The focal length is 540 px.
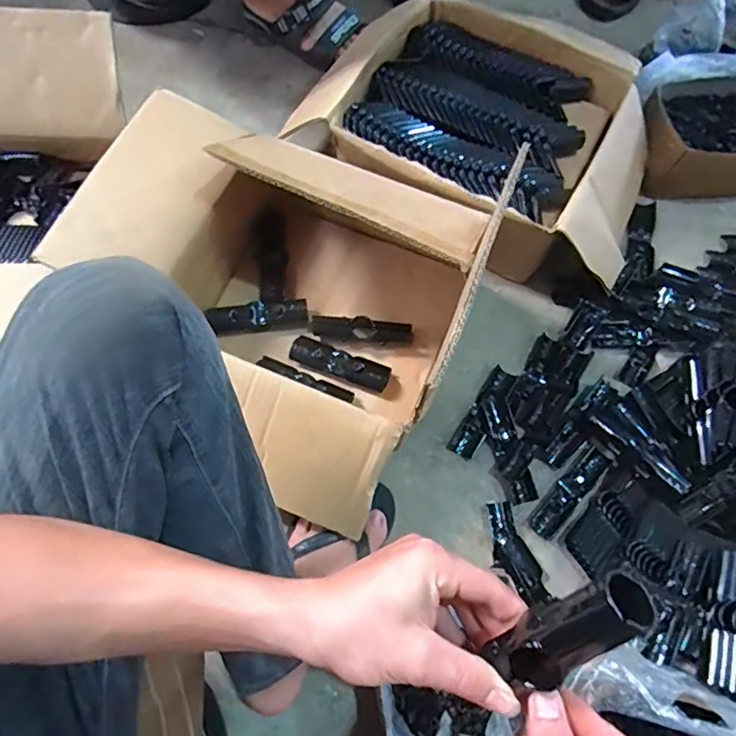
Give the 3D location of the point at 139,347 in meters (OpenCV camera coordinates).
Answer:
(-0.140, -0.012, 0.333)

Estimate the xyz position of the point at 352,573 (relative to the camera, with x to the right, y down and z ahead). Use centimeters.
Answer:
(-0.9, 12.0, 31.7)

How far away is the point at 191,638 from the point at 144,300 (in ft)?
0.66

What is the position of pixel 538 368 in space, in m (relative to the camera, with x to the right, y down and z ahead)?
(0.226, 0.001, 0.719)

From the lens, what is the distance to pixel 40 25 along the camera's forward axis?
63.3 cm

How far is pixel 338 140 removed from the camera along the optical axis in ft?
2.29

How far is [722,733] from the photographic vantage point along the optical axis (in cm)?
46.1

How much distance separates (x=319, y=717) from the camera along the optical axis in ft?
1.92

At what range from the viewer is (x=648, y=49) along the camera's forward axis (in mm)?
921

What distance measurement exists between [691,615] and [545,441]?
228 millimetres

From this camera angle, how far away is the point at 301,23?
85.5 centimetres

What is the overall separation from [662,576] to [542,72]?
0.67 m

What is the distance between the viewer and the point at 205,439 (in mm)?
384

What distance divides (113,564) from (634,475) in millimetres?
569

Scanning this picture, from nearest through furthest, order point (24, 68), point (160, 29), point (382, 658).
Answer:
point (382, 658) → point (24, 68) → point (160, 29)

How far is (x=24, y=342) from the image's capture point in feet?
1.08

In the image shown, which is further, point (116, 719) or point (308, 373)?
point (308, 373)

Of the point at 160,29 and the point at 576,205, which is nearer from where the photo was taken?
the point at 576,205

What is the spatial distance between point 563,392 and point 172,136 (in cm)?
57.0

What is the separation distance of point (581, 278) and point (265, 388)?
0.45 meters

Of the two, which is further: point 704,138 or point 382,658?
point 704,138

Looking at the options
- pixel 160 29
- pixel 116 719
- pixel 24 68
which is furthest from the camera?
pixel 160 29

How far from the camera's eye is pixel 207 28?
3.184 feet
